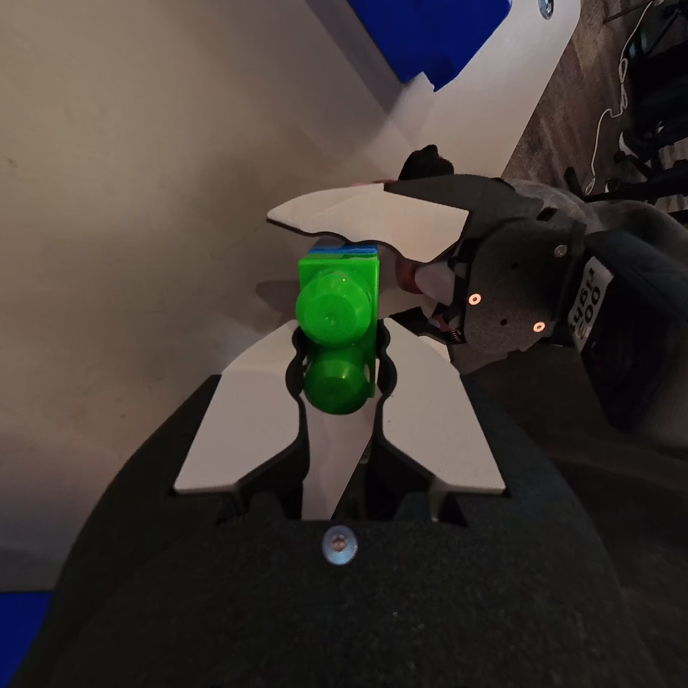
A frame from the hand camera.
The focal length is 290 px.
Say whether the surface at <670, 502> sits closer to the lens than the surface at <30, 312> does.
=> No
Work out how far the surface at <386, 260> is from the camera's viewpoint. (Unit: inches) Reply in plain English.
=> It's 11.1 in away.
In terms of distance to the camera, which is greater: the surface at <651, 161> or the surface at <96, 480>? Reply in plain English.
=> The surface at <651, 161> is deeper.
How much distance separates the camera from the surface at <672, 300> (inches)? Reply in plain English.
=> 3.3 in.
